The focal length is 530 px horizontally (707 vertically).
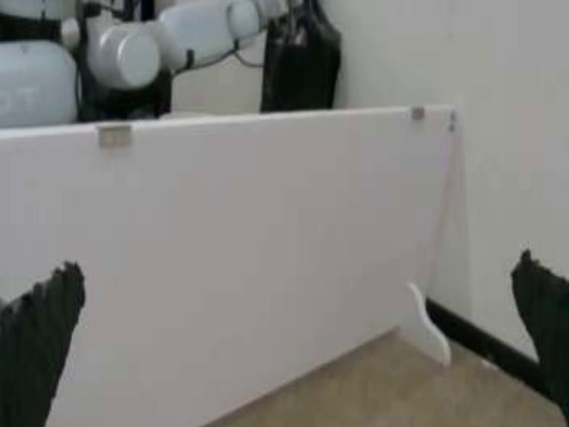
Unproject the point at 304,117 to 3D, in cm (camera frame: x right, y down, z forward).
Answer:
(3.3, -12.0, 91.3)

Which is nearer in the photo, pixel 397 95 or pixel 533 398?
pixel 533 398

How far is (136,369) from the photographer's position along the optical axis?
763 millimetres

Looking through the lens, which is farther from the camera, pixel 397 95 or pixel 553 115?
pixel 397 95

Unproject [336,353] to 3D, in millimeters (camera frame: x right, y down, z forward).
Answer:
(109, 223, 1114)

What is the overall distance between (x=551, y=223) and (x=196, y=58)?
0.804 metres

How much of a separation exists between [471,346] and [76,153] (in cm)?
98.7

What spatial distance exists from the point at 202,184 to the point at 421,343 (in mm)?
689

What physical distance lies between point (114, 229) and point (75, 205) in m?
0.061

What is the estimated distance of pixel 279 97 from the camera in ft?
5.238

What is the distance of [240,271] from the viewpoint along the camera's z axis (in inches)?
34.36

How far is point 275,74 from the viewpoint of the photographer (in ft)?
5.240

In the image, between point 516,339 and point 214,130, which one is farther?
point 516,339

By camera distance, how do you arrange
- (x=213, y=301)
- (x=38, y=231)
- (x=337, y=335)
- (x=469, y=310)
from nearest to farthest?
(x=38, y=231) < (x=213, y=301) < (x=337, y=335) < (x=469, y=310)

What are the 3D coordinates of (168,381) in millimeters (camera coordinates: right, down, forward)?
(-182, 198, 811)

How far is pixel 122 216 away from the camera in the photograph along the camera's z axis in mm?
701

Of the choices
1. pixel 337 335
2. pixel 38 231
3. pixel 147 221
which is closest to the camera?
pixel 38 231

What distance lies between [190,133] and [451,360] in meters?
0.776

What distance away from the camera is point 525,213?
3.877 feet

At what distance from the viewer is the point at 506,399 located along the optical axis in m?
1.133

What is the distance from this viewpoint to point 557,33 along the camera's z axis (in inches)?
44.21

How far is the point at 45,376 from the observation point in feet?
0.322

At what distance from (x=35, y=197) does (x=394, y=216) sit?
30.18 inches
